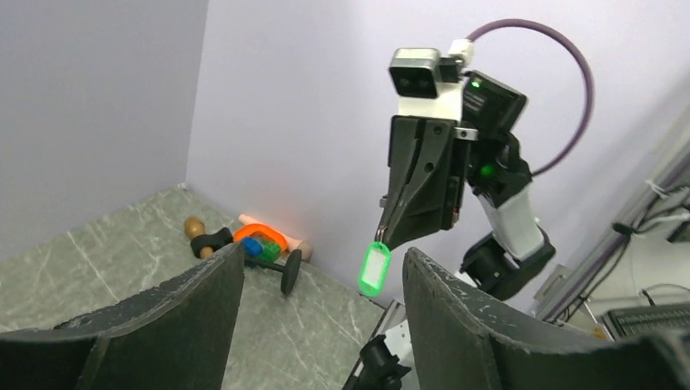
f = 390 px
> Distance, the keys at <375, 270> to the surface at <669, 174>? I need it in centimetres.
63.8 cm.
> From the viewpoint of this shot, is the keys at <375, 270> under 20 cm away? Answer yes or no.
No.
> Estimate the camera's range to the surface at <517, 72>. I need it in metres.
0.765 m.
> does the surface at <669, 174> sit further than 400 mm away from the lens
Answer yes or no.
Yes.
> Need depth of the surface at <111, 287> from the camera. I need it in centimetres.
79.1 cm.
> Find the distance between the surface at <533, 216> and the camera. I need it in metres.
0.546 m.
